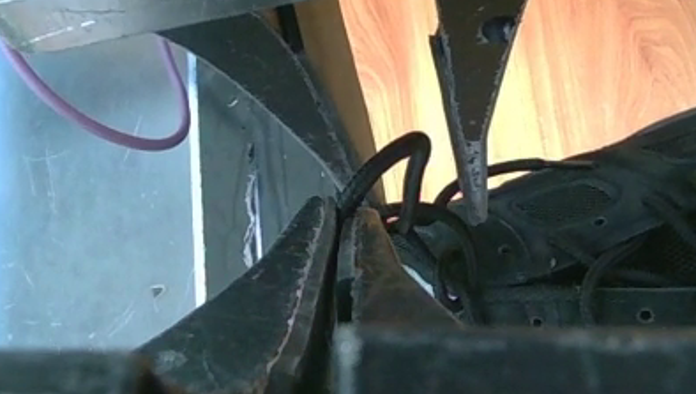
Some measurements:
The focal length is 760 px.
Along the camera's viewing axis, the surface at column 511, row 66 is 35.8 cm out.
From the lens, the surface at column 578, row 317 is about 22.0 cm away.
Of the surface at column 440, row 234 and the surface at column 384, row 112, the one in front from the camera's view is the surface at column 440, row 234.
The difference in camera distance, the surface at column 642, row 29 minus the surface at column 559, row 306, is 9.4 cm.
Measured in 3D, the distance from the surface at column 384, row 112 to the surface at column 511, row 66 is 8.1 cm.
